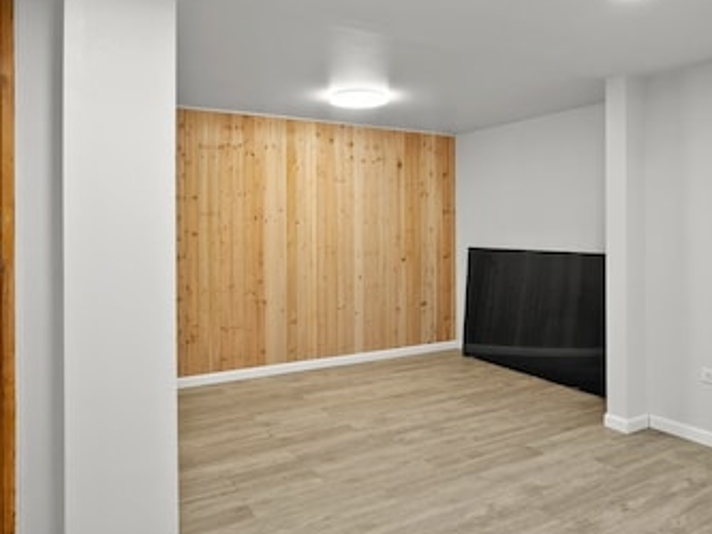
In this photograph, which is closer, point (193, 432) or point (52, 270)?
point (52, 270)

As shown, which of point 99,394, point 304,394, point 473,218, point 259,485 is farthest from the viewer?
point 473,218

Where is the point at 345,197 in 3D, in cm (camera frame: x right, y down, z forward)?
(-10, -67, 495)

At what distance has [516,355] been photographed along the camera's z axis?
4805 millimetres

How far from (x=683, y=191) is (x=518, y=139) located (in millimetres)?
1948

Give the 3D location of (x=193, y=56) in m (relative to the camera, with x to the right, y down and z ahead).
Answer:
(-0.94, -1.23, 2.97)

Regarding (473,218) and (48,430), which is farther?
(473,218)

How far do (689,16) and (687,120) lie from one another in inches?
37.5

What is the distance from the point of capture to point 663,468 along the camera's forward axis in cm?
281

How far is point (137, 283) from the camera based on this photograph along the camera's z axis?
188 cm

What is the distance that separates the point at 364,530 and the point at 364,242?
10.2ft

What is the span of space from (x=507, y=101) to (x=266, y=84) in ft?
6.31

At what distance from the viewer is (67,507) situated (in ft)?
5.95

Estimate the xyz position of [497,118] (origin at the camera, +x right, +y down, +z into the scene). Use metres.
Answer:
(1.30, -1.38, 4.76)

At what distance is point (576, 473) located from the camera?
2.77 meters

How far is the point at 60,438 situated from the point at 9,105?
1226 millimetres

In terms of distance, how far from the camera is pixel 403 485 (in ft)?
8.68

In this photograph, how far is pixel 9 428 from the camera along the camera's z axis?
1.95 metres

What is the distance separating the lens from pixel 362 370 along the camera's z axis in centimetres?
482

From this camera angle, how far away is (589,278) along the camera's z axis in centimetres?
426

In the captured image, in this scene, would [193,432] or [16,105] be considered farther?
[193,432]

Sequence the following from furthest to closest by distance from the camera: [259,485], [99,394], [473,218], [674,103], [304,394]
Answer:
1. [473,218]
2. [304,394]
3. [674,103]
4. [259,485]
5. [99,394]

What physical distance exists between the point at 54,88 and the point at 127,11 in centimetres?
39
